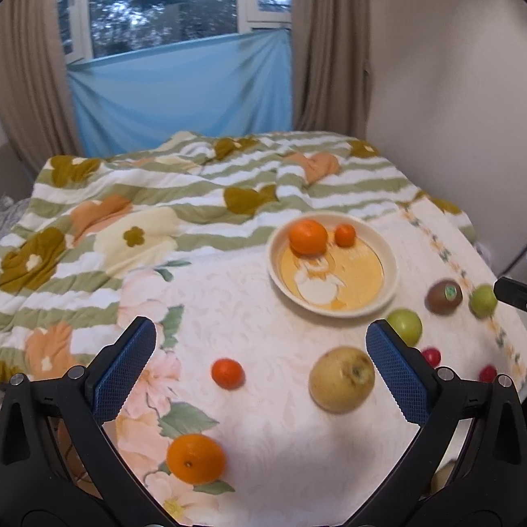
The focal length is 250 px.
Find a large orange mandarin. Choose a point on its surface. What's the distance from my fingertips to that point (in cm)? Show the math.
Where the fingertips would meet: at (261, 313), depth ≈ 13.1 cm
Large orange mandarin: at (307, 236), depth ≈ 36.2 cm
Ahead = object depth − fingertip depth = 36.2 − 13.1 = 23.1 cm
Right of the fingertips ≈ 6.7 cm
Down from the fingertips ≈ -5.1 cm
Straight-line distance = √(ahead² + right² + down²) = √(23.1² + 6.7² + (-5.1)²) = 24.6 cm
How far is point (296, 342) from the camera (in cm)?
29.3
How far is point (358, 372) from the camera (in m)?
0.209
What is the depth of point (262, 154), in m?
1.033
